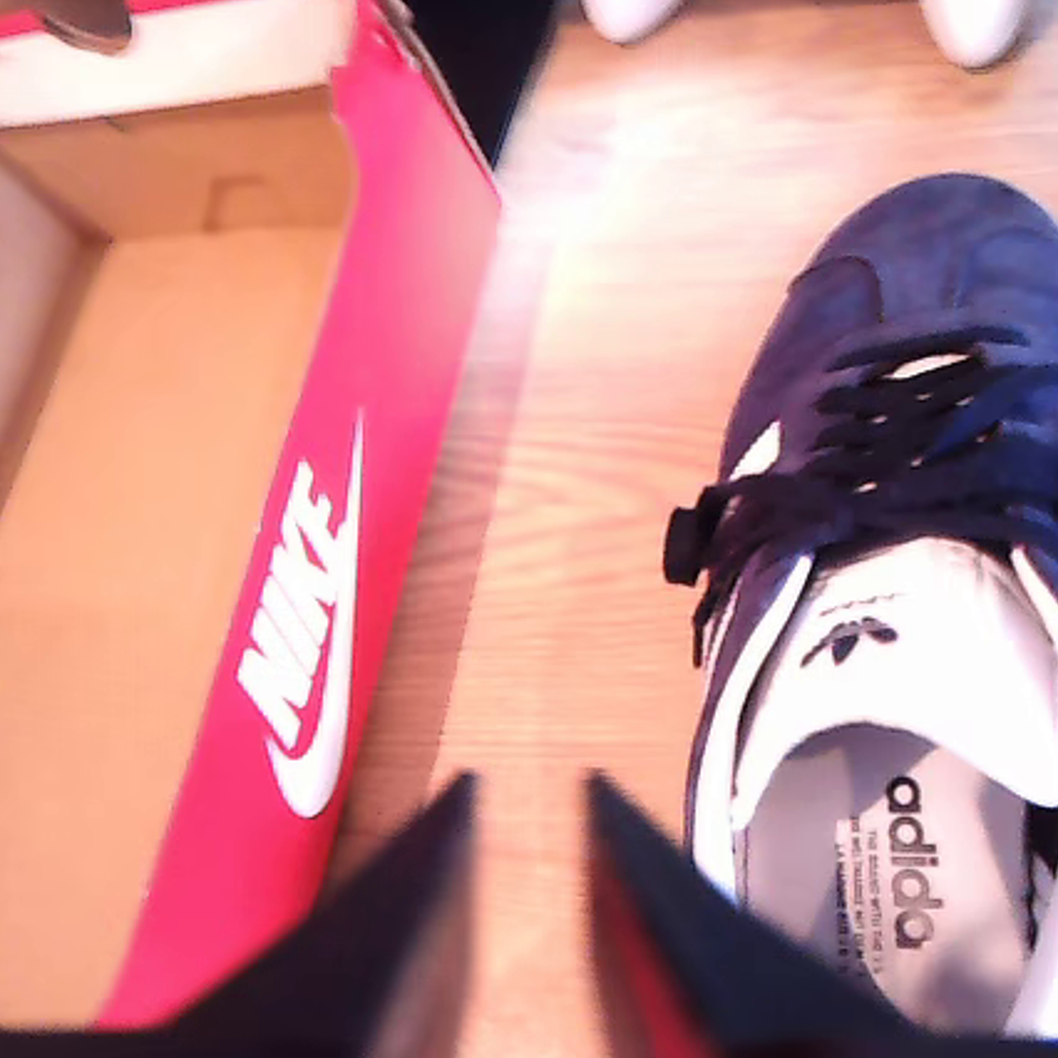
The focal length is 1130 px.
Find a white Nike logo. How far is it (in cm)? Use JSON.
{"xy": [279, 661], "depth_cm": 30.3}
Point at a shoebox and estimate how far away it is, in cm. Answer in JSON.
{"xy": [85, 361], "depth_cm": 47.5}
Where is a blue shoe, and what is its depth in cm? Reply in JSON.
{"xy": [907, 795], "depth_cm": 28.5}
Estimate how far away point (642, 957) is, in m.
0.097
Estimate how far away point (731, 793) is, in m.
0.235
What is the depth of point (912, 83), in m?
0.385
